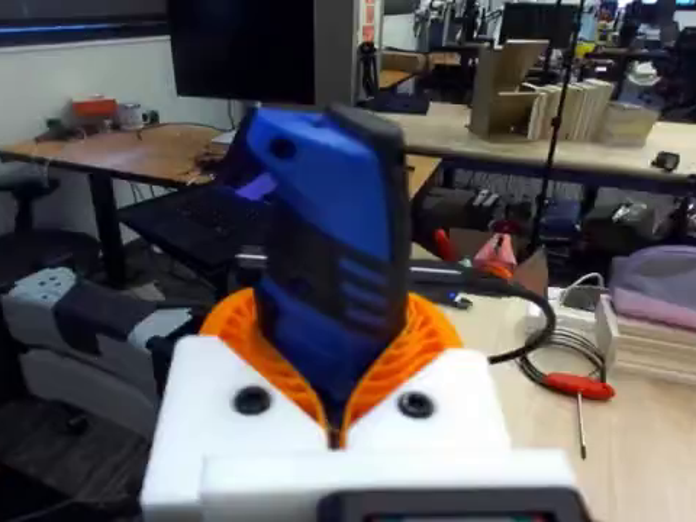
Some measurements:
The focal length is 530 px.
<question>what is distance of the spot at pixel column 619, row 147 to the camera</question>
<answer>207 centimeters.</answer>
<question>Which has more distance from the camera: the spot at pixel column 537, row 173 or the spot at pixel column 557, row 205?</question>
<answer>The spot at pixel column 557, row 205.</answer>
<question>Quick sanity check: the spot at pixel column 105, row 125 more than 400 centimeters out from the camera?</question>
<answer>No.</answer>
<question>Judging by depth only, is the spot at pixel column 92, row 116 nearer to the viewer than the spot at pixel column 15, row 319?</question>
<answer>No.</answer>
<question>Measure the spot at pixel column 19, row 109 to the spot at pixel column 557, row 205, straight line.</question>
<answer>257 centimeters.</answer>
